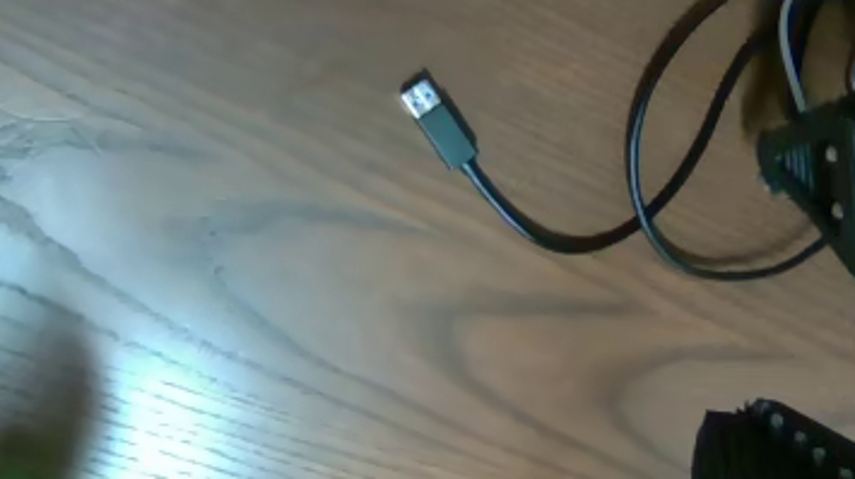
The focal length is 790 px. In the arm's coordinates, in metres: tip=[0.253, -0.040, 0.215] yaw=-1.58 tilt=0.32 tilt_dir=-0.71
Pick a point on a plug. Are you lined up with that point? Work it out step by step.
Plug: pixel (429, 104)
Going straight down, the gripper lands at: (226, 137)
Offset right in the picture ≈ 0.082 m
Offset up in the picture ≈ 0.012 m
Picture right, in the arm's axes = (cos(yaw), sin(yaw)) = (cos(-1.58), sin(-1.58)) = (-0.009, -1.000)
Picture up, in the arm's axes = (-sin(yaw), cos(yaw)) = (1.000, -0.009)
Move = offset right * picture right + offset up * picture up = 0.082 * (-0.009, -1.000) + 0.012 * (1.000, -0.009) = (0.011, -0.082) m
Goal = tip + move = (0.253, -0.040) + (0.011, -0.082) = (0.264, -0.122) m
Distance to move = sqrt(0.011^2 + (-0.082)^2) = 0.083 m
Lined up (within 0.02 m)? 0.083 >= 0.02, so no
